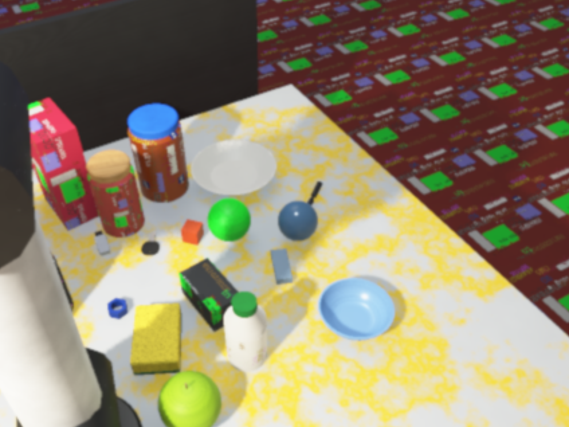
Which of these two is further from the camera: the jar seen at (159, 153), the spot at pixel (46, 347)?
The jar seen at (159, 153)
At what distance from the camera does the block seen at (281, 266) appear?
Roughly 84.1 cm
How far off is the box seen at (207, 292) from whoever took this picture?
Roughly 76.3 cm
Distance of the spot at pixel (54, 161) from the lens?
Roughly 81.5 cm
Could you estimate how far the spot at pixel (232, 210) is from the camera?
Roughly 85.0 cm
